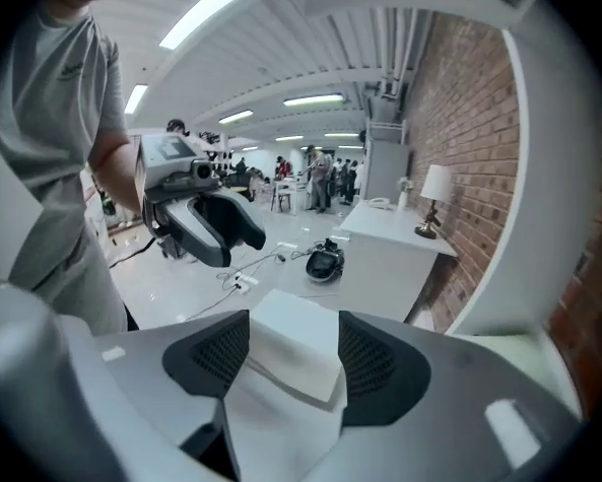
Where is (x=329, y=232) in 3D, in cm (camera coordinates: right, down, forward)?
(50.6, -14.4, 269.4)

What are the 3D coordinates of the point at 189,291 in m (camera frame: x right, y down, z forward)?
(-1.099, 0.512, 1.271)

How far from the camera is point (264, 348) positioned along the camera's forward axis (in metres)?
0.197

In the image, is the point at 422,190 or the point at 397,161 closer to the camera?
the point at 422,190

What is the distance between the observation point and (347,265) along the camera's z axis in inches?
33.64

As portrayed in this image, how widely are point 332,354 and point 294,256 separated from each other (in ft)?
5.868

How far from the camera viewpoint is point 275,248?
2132 mm

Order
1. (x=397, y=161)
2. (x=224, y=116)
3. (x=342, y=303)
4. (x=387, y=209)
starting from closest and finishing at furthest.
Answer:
(x=342, y=303), (x=387, y=209), (x=397, y=161), (x=224, y=116)

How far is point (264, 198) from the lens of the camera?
4.284 metres

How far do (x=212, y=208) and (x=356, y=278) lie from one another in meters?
0.851

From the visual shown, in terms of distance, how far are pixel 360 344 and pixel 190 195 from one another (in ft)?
0.689

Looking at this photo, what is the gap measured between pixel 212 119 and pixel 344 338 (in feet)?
18.267

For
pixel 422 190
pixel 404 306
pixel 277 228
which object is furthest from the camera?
pixel 277 228

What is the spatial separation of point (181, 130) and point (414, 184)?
107.35 inches

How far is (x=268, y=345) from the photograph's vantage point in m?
0.202

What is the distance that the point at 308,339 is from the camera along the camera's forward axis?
0.222 metres

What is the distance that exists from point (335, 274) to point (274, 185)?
296.2 centimetres

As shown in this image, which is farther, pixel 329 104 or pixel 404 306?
pixel 329 104

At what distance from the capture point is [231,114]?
3.180 m

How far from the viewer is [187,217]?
12.6cm

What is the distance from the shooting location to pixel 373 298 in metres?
0.861

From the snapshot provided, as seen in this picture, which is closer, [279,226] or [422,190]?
[422,190]

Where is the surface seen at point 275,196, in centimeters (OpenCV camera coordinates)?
(-63.5, -112.4, 371.6)
